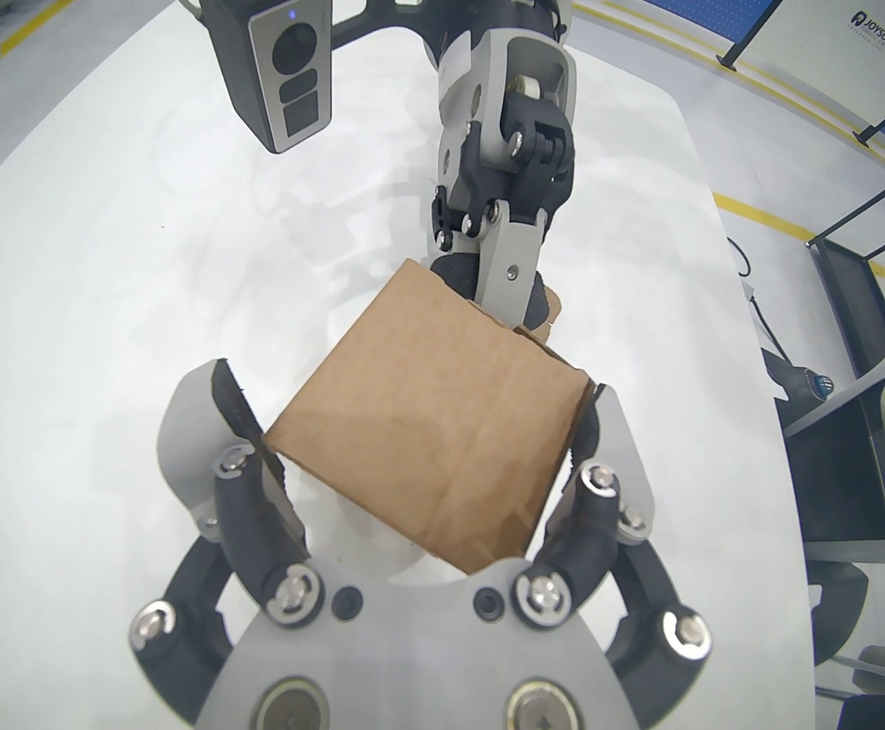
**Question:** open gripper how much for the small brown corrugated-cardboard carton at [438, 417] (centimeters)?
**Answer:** 8.2 centimeters

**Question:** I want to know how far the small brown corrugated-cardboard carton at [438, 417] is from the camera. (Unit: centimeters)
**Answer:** 10.5 centimeters

